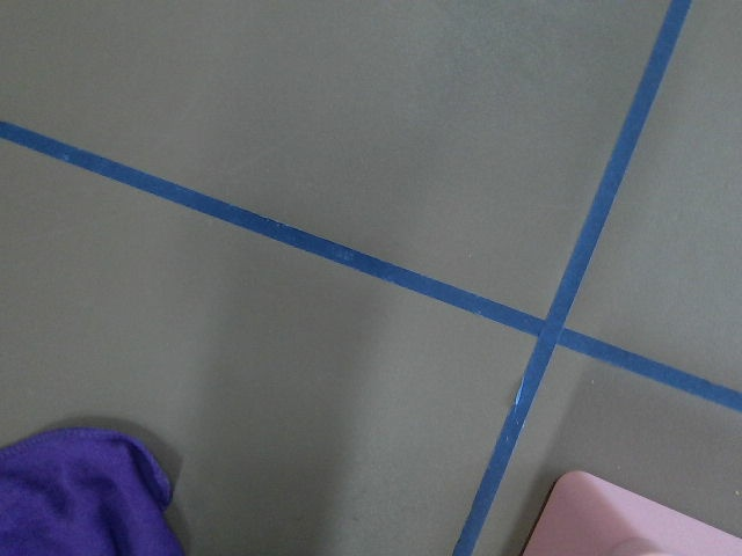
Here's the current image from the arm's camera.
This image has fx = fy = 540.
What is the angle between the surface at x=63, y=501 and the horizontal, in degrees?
18
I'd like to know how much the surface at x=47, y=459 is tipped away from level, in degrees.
14
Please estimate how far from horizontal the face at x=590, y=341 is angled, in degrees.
0
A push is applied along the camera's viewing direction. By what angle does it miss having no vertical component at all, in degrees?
85
